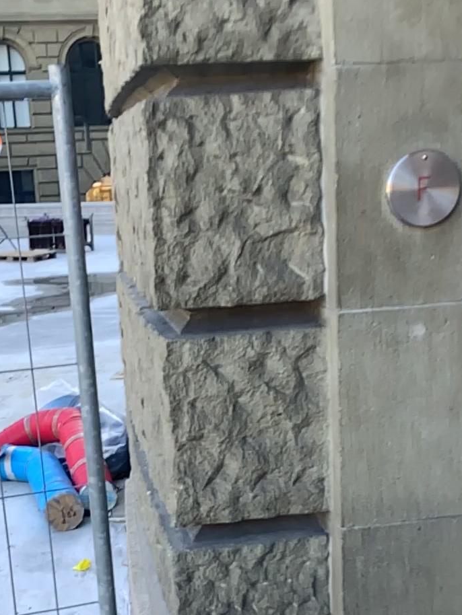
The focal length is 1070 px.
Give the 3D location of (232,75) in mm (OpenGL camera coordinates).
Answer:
(3, 493, -2340)

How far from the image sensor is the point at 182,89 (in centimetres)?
233

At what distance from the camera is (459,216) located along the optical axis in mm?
2387

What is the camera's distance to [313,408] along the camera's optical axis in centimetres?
243

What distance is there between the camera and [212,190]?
2352 millimetres

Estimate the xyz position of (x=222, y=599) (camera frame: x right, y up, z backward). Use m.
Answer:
(-0.02, -0.69, -2.47)

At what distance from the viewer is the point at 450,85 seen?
92.5 inches

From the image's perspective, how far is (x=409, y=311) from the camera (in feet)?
7.89

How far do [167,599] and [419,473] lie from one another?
2.48ft

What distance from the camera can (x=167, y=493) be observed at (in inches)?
103

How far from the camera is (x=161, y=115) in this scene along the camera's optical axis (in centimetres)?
233

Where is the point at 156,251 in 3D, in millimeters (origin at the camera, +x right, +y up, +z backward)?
(-165, 123, -2395)

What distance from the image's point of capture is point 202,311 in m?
2.39
